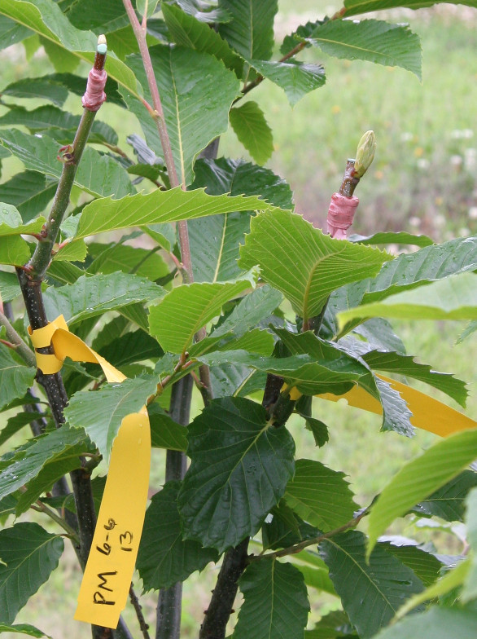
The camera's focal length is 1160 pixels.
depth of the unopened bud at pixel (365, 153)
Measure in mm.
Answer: ~720 mm
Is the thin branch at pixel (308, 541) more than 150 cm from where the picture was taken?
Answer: no
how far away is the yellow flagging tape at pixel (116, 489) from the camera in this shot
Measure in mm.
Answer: ~763 mm
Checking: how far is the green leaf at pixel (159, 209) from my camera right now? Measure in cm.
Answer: ~75.3 cm
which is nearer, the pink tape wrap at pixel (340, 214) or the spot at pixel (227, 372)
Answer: the pink tape wrap at pixel (340, 214)
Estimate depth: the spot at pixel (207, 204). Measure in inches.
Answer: ~29.6 in
